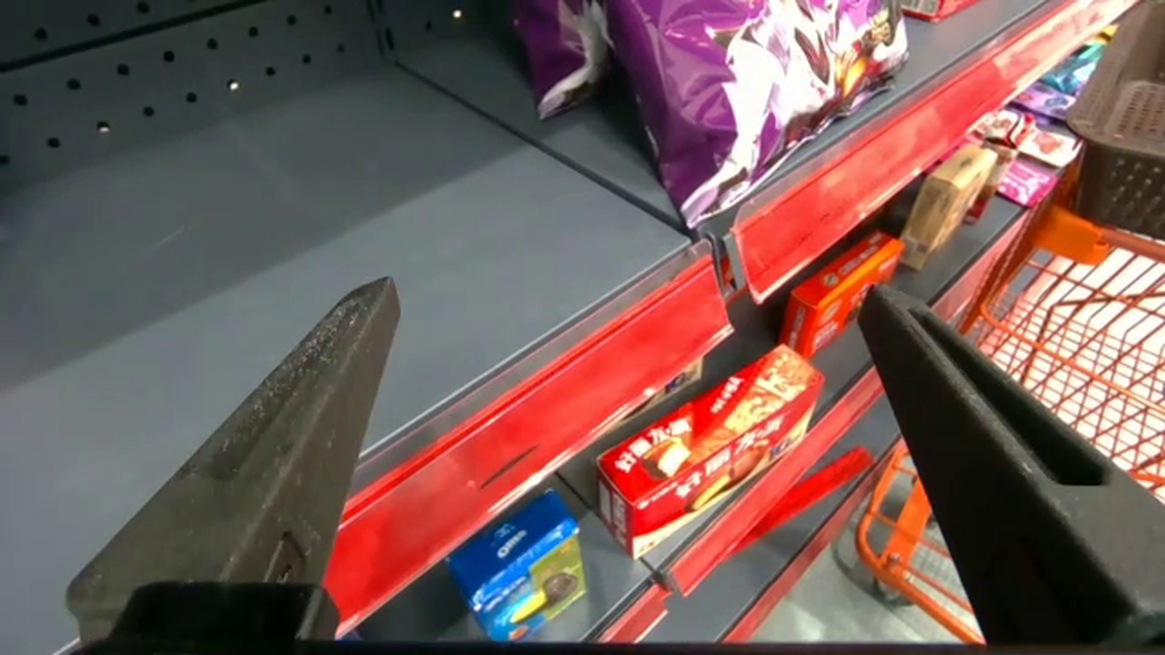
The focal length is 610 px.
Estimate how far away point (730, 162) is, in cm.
26.4
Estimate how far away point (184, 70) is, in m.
0.347
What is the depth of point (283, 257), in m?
0.281
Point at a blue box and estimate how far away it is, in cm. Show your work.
Pixel: (516, 566)
Edges: (470, 605), (576, 538)
Size in the image = sqrt((576 - 470)**2 + (605 - 538)**2) = 125 px
Physical size ~ 9.5 cm
Distance = focal length * physical size / size in the image = 610 * 9.5 / 125 = 46.4 cm
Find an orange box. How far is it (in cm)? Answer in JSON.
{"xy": [827, 299], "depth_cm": 69.6}
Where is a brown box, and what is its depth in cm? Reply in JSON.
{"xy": [952, 184], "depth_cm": 75.3}
